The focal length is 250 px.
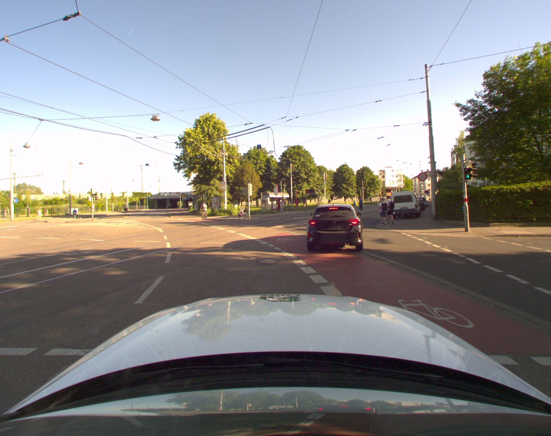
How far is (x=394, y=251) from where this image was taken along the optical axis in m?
7.41

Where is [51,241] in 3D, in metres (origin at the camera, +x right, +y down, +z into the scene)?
(-10.42, 1.04, 11.78)

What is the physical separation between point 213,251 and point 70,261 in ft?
13.4

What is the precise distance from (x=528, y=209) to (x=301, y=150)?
41.0m

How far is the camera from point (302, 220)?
65.7ft

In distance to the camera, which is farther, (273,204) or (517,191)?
(273,204)

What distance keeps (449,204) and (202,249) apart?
13.8 metres

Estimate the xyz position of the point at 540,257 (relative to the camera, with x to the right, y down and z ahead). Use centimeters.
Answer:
(665, 95, 633)

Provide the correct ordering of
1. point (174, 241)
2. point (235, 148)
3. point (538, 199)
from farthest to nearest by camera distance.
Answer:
point (235, 148) > point (538, 199) > point (174, 241)

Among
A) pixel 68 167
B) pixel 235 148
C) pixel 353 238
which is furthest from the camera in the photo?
pixel 68 167

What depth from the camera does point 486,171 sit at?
16.9 m

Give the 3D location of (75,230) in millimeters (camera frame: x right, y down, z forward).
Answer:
(-12976, 764, 16331)

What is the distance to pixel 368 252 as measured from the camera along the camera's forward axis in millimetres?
7050

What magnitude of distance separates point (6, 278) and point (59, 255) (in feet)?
9.41

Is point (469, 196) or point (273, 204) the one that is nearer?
point (469, 196)

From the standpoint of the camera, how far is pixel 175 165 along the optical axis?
126ft

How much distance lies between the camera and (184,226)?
17.6 m

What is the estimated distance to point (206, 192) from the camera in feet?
127

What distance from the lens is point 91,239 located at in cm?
1217

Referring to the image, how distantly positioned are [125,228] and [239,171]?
2491 cm

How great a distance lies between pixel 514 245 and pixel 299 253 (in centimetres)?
706

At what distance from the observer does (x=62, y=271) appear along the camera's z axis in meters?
6.31

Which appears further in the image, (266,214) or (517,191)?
(266,214)
